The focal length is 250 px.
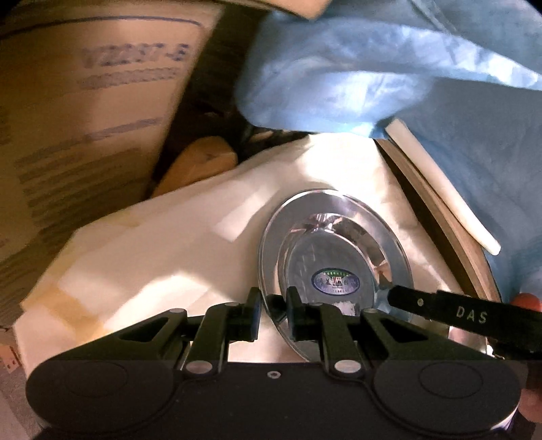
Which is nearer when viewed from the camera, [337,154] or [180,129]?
[180,129]

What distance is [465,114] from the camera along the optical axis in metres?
0.183

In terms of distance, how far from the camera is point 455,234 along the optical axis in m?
0.232

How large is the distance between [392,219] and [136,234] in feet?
0.895

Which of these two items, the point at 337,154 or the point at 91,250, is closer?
the point at 91,250

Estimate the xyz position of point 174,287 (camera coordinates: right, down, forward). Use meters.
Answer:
(-0.059, 0.032, 0.138)

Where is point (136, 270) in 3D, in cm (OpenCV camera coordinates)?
(-7.7, 2.1, 12.5)

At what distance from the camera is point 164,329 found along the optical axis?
0.248 ft

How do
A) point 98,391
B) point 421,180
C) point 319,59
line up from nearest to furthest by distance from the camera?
point 98,391, point 319,59, point 421,180

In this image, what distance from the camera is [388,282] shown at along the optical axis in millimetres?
211

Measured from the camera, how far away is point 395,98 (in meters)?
0.192

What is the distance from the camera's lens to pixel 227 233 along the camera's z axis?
16.4 centimetres

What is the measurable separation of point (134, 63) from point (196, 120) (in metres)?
0.079

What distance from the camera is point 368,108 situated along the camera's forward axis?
0.198m

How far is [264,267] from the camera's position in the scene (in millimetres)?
169

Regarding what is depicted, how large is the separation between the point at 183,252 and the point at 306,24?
5.51 inches

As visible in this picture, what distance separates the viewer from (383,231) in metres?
0.220

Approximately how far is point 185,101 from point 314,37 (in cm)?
8.4

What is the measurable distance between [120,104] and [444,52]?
0.168 m

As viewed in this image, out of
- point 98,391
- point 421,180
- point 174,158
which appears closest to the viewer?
point 98,391

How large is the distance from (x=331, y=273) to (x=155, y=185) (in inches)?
6.00

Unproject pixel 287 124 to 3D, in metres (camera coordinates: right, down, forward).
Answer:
(0.010, -0.080, 0.176)

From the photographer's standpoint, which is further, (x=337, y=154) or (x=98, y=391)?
(x=337, y=154)
